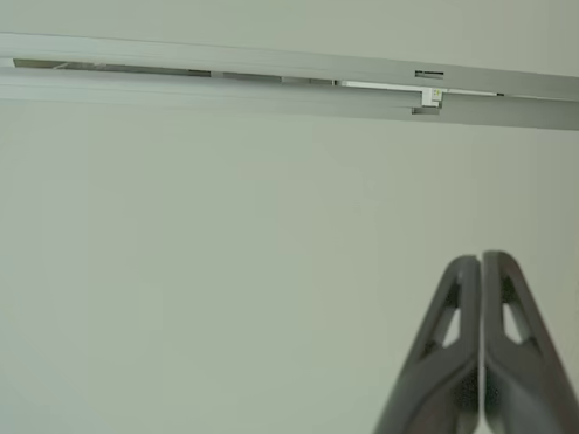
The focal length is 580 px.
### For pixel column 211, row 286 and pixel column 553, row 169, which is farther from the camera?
Pixel column 211, row 286 is further away.

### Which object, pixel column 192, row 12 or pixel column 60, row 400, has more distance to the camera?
It would be pixel column 60, row 400.

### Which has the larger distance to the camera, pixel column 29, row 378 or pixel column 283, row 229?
Pixel column 29, row 378 is further.

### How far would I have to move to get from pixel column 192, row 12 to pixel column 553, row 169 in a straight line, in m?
I get 0.49 meters.

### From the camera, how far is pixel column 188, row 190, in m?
Estimated at 0.87 meters.

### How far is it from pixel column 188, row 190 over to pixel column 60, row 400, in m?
My estimate is 0.55 meters.

